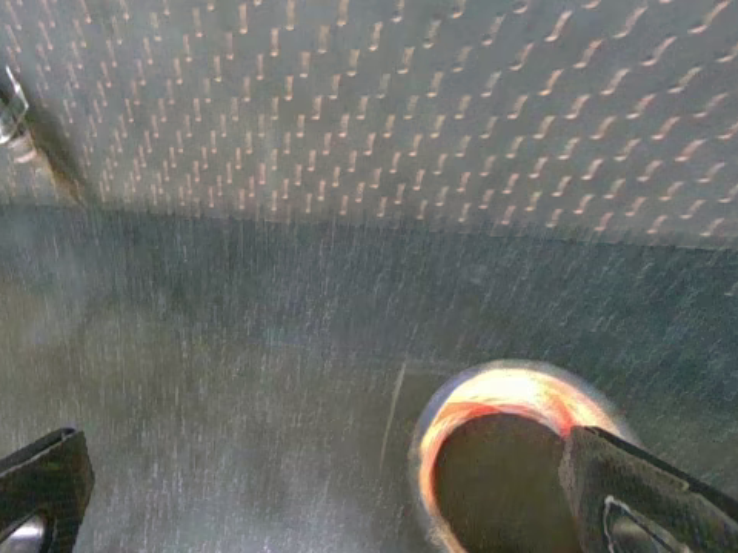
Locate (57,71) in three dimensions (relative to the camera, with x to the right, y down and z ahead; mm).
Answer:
(-190, -126, 292)

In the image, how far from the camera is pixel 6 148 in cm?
36.7

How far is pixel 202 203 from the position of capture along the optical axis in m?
0.37

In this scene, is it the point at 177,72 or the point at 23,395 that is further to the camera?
the point at 23,395

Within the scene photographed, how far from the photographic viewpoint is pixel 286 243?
13.62 inches

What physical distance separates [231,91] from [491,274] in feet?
0.60

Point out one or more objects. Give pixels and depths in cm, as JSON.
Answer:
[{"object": "blue tape roll", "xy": [509, 447], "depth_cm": 25.3}]

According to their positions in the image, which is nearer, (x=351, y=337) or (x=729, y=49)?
(x=729, y=49)

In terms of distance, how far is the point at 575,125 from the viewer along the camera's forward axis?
246 mm

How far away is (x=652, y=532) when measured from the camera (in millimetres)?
76

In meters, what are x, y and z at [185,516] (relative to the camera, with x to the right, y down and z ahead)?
(-0.099, 0.130, 0.262)

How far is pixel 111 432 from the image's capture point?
0.971 ft

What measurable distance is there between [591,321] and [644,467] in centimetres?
20.9

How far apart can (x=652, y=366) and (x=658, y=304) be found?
1.39 inches

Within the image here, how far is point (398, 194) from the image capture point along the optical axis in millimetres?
313

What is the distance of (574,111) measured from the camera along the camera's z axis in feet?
0.79

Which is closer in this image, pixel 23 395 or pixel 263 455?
pixel 263 455

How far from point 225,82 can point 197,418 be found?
0.19m
